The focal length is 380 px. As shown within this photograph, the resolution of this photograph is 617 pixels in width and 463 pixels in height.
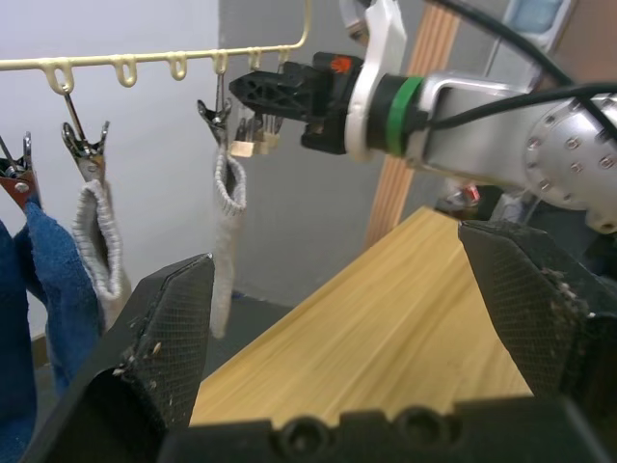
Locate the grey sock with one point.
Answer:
[228,227]

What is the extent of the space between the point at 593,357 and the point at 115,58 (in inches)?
9.44

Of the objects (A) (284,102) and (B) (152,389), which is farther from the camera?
(A) (284,102)

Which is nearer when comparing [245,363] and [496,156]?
[496,156]

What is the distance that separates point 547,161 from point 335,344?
0.28 metres

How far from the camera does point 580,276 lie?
0.223 feet

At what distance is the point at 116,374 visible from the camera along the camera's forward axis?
0.06 meters

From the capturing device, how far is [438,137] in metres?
0.21

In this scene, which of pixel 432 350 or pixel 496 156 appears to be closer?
pixel 496 156

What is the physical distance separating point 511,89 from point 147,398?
0.20 m

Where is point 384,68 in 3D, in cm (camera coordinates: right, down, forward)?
(4.3, -9.2, 21.4)

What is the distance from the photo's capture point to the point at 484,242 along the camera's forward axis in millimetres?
93

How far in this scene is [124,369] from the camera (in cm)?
6.0

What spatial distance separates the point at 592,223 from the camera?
0.20 metres

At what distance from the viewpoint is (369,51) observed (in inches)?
8.30

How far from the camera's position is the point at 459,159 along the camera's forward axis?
20.7 cm

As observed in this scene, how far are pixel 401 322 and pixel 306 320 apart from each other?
114mm

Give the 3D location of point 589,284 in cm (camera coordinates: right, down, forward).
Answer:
(4.9, 0.9, 6.6)
